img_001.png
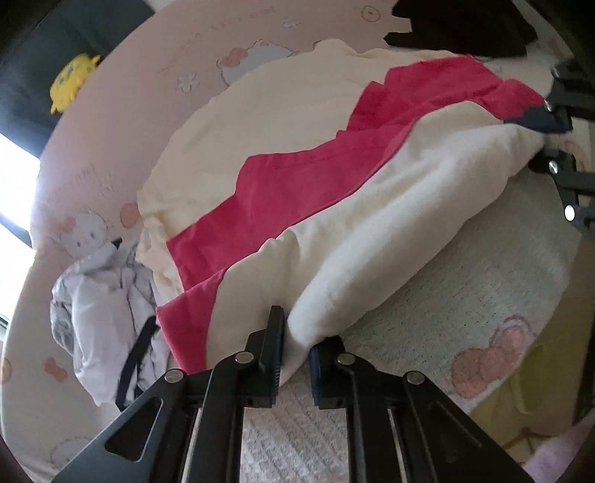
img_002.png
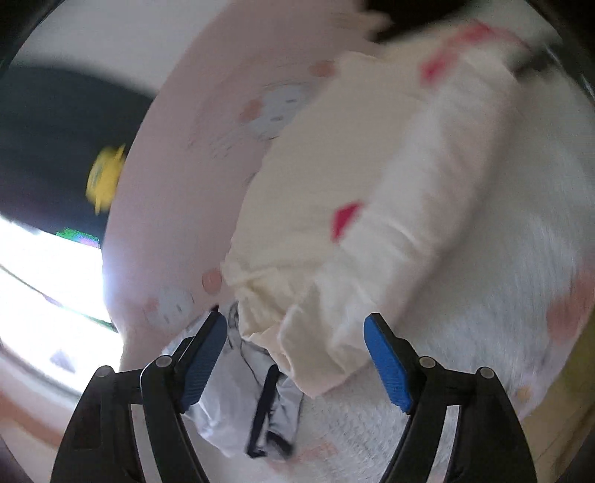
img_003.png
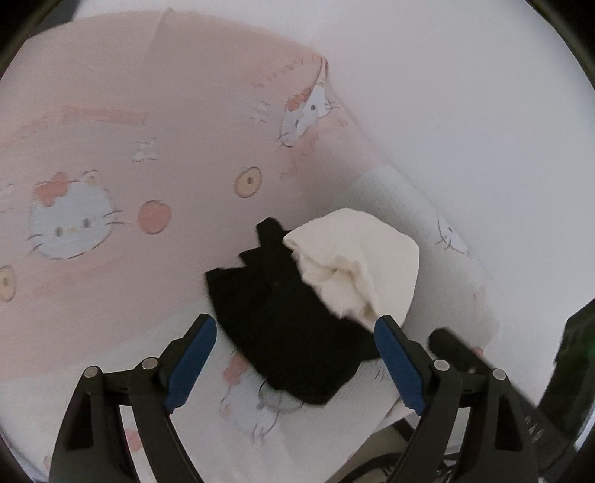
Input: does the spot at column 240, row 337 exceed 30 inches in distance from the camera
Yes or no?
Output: no
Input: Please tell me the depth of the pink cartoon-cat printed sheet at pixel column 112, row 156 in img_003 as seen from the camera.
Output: about 10.8 inches
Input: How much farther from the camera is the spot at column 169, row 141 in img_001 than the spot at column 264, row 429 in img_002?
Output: 7.8 inches
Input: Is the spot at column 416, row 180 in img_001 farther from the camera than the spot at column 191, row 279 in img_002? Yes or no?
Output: no
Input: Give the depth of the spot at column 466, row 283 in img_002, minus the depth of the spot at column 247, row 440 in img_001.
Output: 3.3 inches
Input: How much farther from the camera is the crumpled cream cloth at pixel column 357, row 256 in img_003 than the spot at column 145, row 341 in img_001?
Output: 2.9 inches
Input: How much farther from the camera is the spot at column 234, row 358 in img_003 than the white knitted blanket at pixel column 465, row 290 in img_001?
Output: 8.9 inches
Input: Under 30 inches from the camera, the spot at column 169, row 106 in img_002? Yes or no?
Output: yes
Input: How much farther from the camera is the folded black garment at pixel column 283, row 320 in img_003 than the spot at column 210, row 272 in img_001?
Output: 4.1 inches
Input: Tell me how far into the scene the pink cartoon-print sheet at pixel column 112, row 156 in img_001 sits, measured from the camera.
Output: about 14.4 inches
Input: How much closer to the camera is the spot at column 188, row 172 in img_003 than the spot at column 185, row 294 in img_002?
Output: 5.8 inches
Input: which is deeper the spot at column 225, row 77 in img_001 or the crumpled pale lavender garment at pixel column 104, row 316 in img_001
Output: the spot at column 225, row 77 in img_001
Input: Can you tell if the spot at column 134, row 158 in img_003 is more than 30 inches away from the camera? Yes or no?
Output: no
